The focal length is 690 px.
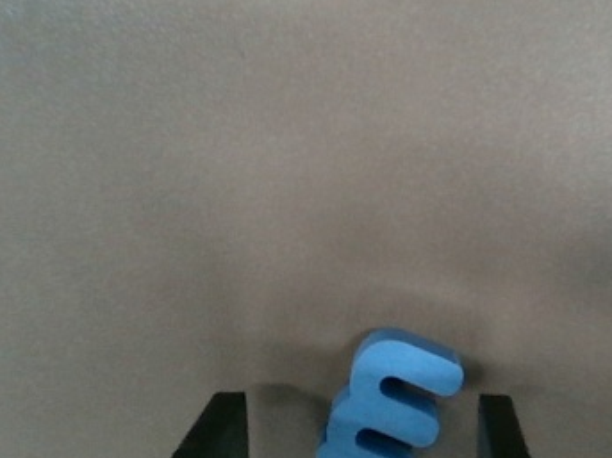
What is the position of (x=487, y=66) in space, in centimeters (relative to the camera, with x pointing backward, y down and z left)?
(-14.5, -3.5, -3.9)

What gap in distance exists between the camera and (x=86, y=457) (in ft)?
0.57

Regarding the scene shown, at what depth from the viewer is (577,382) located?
15.7 cm

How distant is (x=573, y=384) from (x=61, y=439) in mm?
121

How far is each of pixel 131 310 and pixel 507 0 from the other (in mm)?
109

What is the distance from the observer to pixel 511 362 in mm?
158

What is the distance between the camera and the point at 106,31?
0.15m

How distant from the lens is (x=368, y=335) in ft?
0.53

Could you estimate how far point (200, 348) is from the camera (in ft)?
0.55

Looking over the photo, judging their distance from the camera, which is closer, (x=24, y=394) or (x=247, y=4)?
(x=247, y=4)

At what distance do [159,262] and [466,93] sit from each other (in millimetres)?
79

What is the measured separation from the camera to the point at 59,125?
0.522 feet

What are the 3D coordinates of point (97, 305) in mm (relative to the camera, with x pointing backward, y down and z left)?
(-167, 17, 47)

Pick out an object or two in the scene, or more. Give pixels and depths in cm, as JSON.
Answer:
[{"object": "blue E-shaped letter", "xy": [388, 416], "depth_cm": 15.6}]

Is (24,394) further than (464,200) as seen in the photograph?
Yes

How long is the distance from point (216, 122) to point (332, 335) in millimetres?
55

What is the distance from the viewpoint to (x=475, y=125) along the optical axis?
0.15 m
